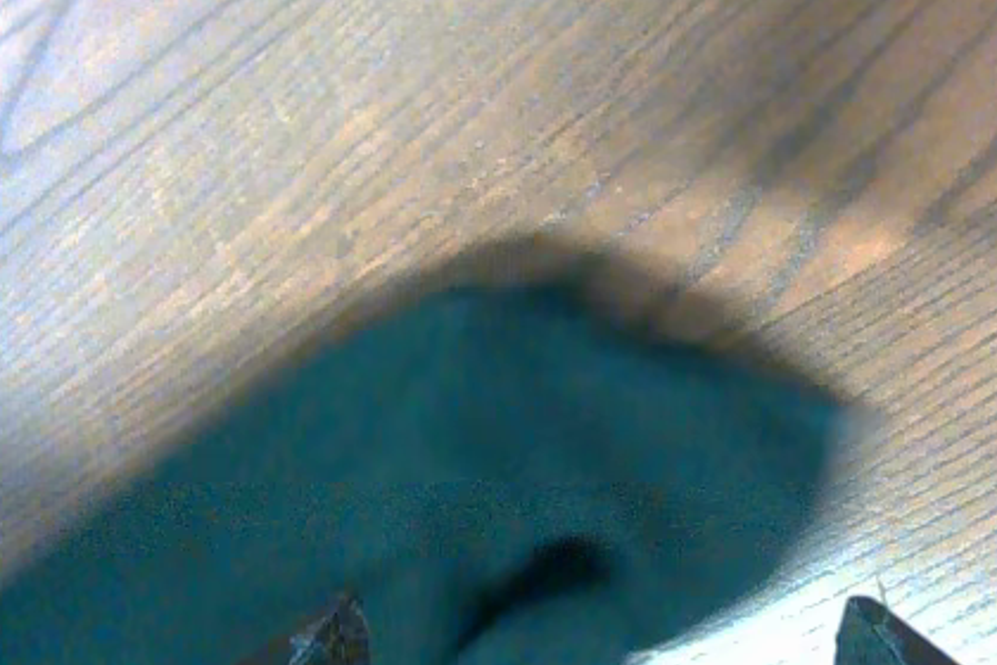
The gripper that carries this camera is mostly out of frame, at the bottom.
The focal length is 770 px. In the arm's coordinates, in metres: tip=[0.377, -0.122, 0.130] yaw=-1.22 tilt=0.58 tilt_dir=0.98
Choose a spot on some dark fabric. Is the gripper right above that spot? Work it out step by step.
Dark fabric: at (528, 473)
Going straight down, the gripper lands at: (776, 508)
Gap right in the picture ≈ -0.076 m
Gap up in the picture ≈ 0.008 m
Picture right, in the arm's axes = (cos(yaw), sin(yaw)) = (cos(-1.22), sin(-1.22)) = (0.344, -0.939)
Picture up, in the arm's axes = (-sin(yaw), cos(yaw)) = (0.939, 0.344)
Move = gap right · picture right + gap up · picture up = -0.076 · (0.344, -0.939) + 0.008 · (0.939, 0.344) = (-0.019, 0.074) m
Goal = tip + move = (0.377, -0.122) + (-0.019, 0.074) = (0.358, -0.048) m
Length of the move = √((-0.019)² + 0.074²) = 0.076 m
Lined up (within 0.02 m)? 0.076 ≥ 0.02, so no
